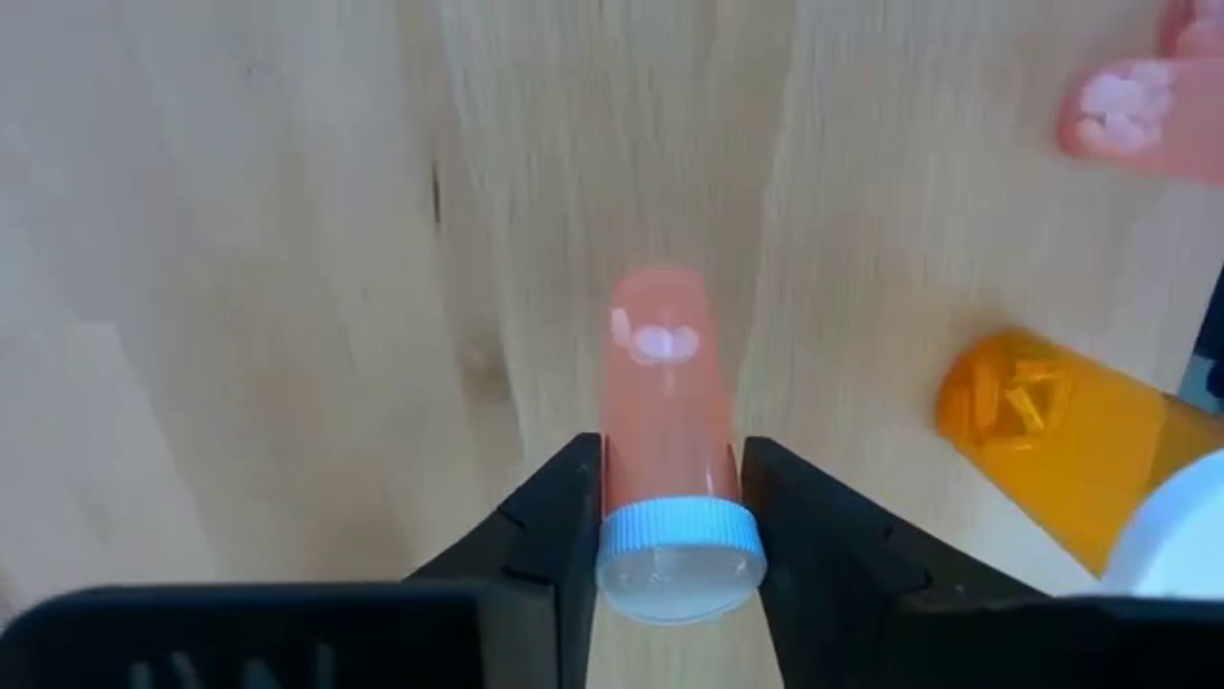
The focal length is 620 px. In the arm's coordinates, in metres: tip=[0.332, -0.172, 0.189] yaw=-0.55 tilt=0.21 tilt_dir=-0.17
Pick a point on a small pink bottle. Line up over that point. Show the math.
Small pink bottle: pixel (668, 431)
Spot straight below the gripper: (675, 457)
Offset right in the image ≈ -0.004 m
Offset up in the image ≈ 0.009 m
Image right, in the arm's axes = (cos(yaw), sin(yaw)) = (cos(-0.55), sin(-0.55)) = (0.853, -0.523)
Image up, in the arm's axes = (-sin(yaw), cos(yaw)) = (0.523, 0.853)
Move = offset right × image right + offset up × image up = -0.004 × (0.853, -0.523) + 0.009 × (0.523, 0.853) = (0.001, 0.010) m
Target = tip + move = (0.332, -0.172) + (0.001, 0.010) = (0.333, -0.162) m
Distance to move = √(0.001² + 0.010²) = 0.010 m
Lined up already (within 0.02 m)? 0.010 < 0.02, so yes
